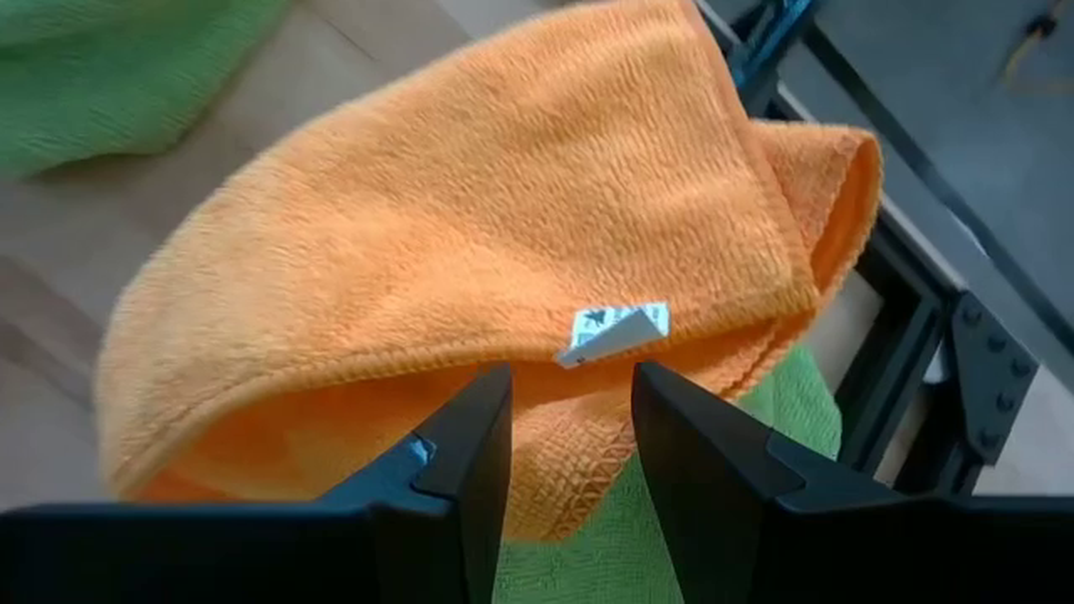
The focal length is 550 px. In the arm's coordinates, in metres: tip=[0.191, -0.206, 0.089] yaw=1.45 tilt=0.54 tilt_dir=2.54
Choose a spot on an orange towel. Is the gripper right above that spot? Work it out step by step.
Orange towel: pixel (487, 252)
Where the gripper would land: (579, 392)
Offset right in the image ≈ -0.015 m
Offset up in the image ≈ 0.034 m
Image right, in the arm's axes = (cos(yaw), sin(yaw)) = (cos(1.45), sin(1.45)) = (0.121, 0.993)
Image up, in the arm's axes = (-sin(yaw), cos(yaw)) = (-0.993, 0.121)
Move = offset right × image right + offset up × image up = -0.015 × (0.121, 0.993) + 0.034 × (-0.993, 0.121) = (-0.036, -0.011) m
New position = tip + move = (0.191, -0.206) + (-0.036, -0.011) = (0.155, -0.217) m
Length of the move = √((-0.036)² + (-0.011)²) = 0.038 m
Lined up (within 0.02 m)? 0.038 ≥ 0.02, so no
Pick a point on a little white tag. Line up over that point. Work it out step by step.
Little white tag: pixel (611, 329)
Where the gripper would land: (579, 392)
Offset right in the image ≈ 0.006 m
Offset up in the image ≈ 0.013 m
Image right, in the arm's axes = (cos(yaw), sin(yaw)) = (cos(1.45), sin(1.45)) = (0.121, 0.993)
Image up, in the arm's axes = (-sin(yaw), cos(yaw)) = (-0.993, 0.121)
Move = offset right × image right + offset up × image up = 0.006 × (0.121, 0.993) + 0.013 × (-0.993, 0.121) = (-0.012, 0.008) m
New position = tip + move = (0.191, -0.206) + (-0.012, 0.008) = (0.179, -0.198) m
Length of the move = √((-0.012)² + 0.008²) = 0.014 m
Lined up to begin with (within 0.02 m)? 0.014 < 0.02, so yes
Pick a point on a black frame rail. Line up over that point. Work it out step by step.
Black frame rail: pixel (873, 363)
Where the gripper would land: (579, 392)
Offset right in the image ≈ 0.181 m
Offset up in the image ≈ 0.006 m
Image right, in the arm's axes = (cos(yaw), sin(yaw)) = (cos(1.45), sin(1.45)) = (0.121, 0.993)
Image up, in the arm's axes = (-sin(yaw), cos(yaw)) = (-0.993, 0.121)
Move = offset right × image right + offset up × image up = 0.181 × (0.121, 0.993) + 0.006 × (-0.993, 0.121) = (0.016, 0.180) m
New position = tip + move = (0.191, -0.206) + (0.016, 0.180) = (0.207, -0.026) m
Length of the move = √(0.016² + 0.180²) = 0.181 m
Lined up to begin with (within 0.02 m)? 0.181 ≥ 0.02, so no
